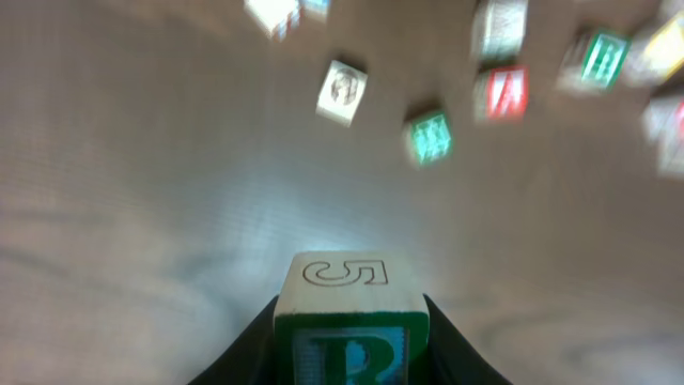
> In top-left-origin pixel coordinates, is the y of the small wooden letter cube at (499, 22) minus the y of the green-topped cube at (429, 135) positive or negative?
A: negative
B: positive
A: negative
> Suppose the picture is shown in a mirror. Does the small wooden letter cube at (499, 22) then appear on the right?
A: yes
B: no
B: no
